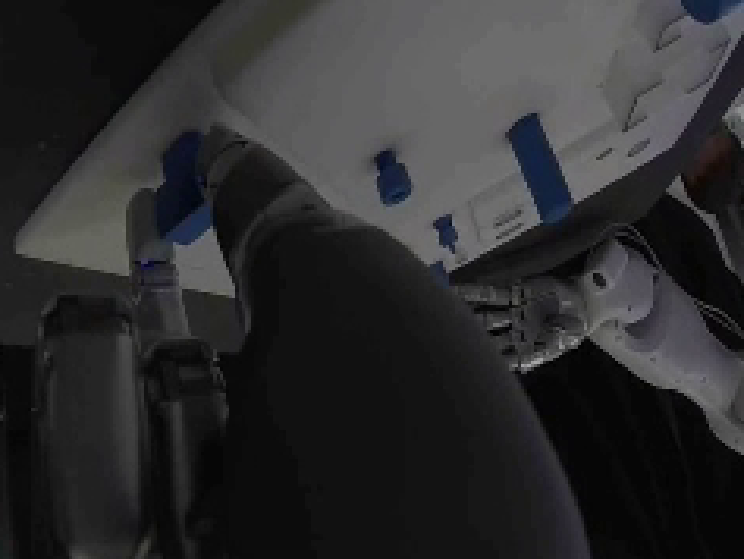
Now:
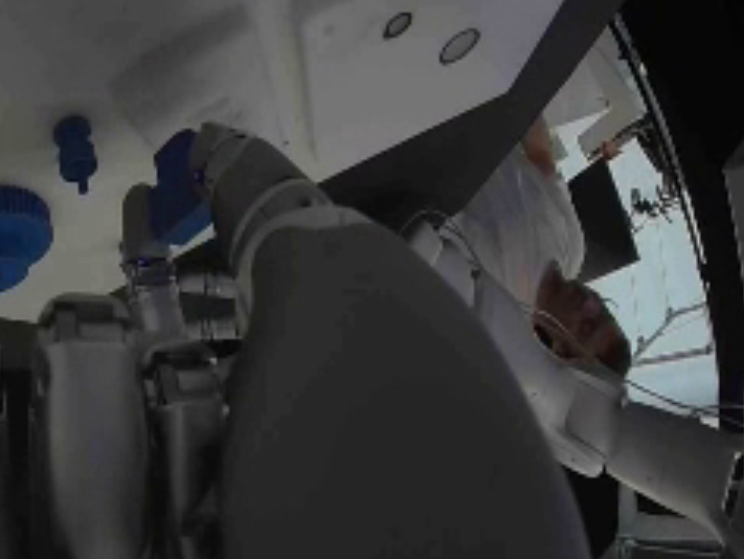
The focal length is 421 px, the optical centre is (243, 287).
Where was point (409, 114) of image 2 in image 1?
[606, 177]
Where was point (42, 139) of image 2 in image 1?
[428, 225]
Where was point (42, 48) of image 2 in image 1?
[452, 193]
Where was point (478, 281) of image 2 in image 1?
[658, 280]
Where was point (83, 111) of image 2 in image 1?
[452, 212]
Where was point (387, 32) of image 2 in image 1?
[598, 156]
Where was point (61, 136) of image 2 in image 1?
[441, 224]
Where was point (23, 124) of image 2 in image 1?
[426, 220]
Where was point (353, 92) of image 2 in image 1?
[576, 180]
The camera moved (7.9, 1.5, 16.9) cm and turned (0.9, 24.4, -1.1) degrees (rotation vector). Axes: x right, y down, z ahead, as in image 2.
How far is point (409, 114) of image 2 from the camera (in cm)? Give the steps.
In image 1: (606, 177)
Lens distortion: too large to triangulate
Depth ~ 23.8 cm
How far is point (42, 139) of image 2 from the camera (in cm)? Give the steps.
In image 1: (428, 225)
Lens distortion: too large to triangulate
Depth ~ 14.3 cm
